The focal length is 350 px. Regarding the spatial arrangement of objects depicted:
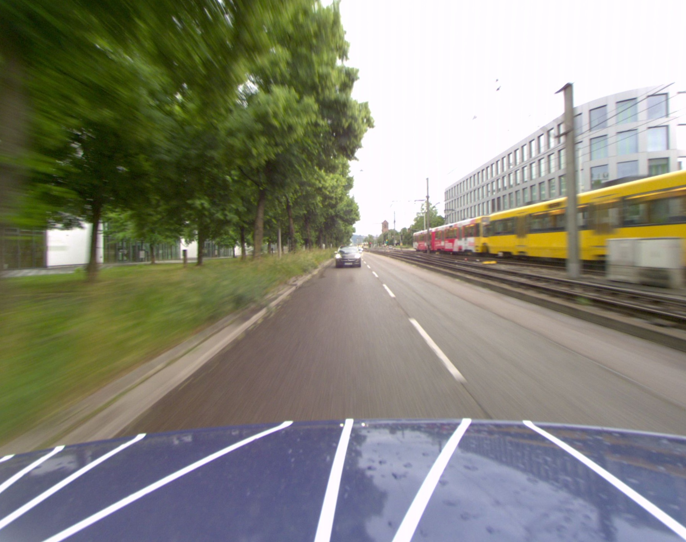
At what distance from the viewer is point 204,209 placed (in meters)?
19.9

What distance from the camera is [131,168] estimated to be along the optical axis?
624 inches

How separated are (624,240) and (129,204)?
20.8 meters

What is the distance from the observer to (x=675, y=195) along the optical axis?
500 inches

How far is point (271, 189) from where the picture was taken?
12913 mm

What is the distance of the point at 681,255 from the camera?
9.04 m

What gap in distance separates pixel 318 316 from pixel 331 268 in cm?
1542

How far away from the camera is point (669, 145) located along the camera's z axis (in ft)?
119

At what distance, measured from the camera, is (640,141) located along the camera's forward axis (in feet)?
122

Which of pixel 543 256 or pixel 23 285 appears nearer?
pixel 23 285

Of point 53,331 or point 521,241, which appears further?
point 521,241

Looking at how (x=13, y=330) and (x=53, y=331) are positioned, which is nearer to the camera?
(x=13, y=330)

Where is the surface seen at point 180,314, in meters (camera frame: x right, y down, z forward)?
(-2.77, 0.72, 6.05)

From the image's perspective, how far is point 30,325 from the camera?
384 centimetres

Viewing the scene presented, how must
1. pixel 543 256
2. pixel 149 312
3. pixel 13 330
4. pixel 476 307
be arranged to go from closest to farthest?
1. pixel 13 330
2. pixel 149 312
3. pixel 476 307
4. pixel 543 256

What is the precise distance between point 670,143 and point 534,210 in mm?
31613

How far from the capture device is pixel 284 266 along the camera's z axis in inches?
538

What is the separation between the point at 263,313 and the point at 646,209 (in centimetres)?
1308

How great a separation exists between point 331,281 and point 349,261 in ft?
23.2

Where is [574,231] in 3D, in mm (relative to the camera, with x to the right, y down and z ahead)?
(8606, -1482, 12661)

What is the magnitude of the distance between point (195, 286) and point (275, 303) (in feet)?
9.09

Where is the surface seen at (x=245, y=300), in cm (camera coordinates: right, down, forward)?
(-173, 50, 623)

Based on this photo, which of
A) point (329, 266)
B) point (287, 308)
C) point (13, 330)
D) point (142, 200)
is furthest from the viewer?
point (329, 266)
